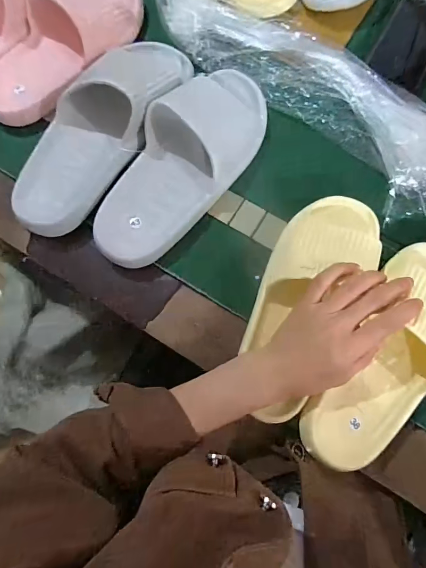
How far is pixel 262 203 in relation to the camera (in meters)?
0.428

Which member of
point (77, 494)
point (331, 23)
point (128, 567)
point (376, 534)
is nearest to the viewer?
point (128, 567)

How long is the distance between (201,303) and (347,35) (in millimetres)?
430

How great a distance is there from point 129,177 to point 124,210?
40 millimetres

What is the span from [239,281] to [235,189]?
0.110m

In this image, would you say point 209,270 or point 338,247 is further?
point 209,270

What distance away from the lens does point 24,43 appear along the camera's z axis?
1.532 feet

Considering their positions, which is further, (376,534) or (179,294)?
(179,294)

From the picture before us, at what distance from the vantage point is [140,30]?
49.4 centimetres

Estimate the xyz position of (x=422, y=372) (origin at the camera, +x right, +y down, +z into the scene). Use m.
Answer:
(0.211, 0.087, 0.352)

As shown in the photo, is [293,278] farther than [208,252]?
No

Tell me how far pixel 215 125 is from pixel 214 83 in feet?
0.215

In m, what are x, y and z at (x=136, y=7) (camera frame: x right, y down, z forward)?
(-0.100, -0.373, 0.484)

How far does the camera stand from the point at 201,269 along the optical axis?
416 millimetres

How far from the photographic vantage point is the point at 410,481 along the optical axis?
14.06 inches

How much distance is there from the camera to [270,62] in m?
0.462

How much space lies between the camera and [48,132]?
423 millimetres

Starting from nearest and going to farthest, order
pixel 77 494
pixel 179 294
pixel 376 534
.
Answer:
1. pixel 77 494
2. pixel 376 534
3. pixel 179 294

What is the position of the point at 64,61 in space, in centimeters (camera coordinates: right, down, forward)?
(-18.5, -28.2, 46.4)

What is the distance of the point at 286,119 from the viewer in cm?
45.3

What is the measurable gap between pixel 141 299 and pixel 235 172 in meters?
0.180

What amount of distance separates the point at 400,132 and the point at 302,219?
14.8cm

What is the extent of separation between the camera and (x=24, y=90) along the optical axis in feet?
1.488
